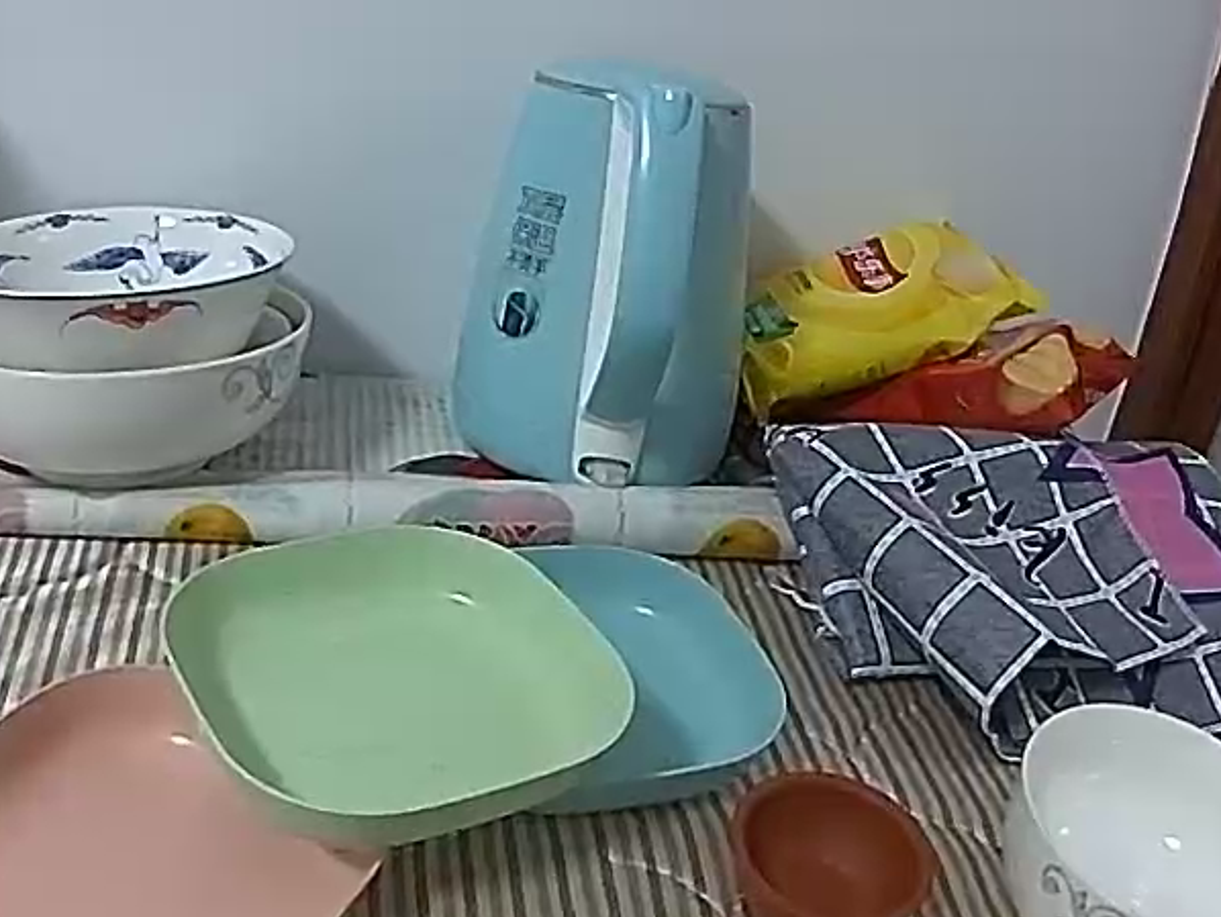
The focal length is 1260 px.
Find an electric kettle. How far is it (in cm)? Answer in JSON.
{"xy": [601, 338], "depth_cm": 56.6}
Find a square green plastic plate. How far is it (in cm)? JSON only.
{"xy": [384, 679], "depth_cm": 44.2}
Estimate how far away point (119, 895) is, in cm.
38.3
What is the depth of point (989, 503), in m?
0.57
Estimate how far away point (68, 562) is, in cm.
53.7
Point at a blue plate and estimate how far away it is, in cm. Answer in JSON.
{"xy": [713, 707], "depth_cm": 49.0}
